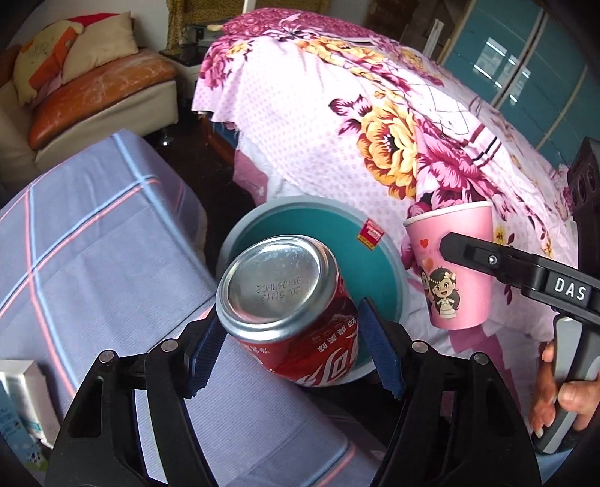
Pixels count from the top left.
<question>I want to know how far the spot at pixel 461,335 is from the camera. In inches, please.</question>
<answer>about 10.1 in</answer>
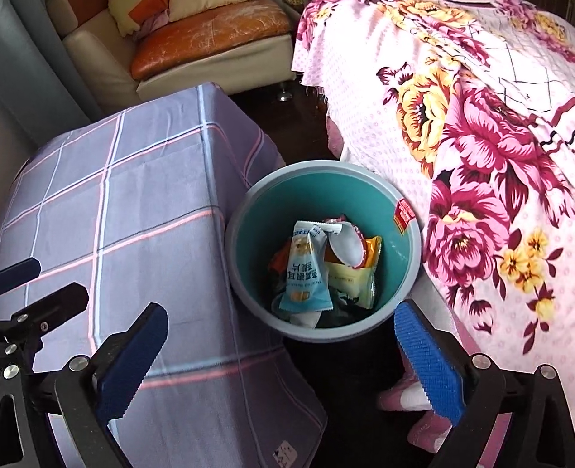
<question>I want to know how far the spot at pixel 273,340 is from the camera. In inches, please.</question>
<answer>about 16.4 in</answer>
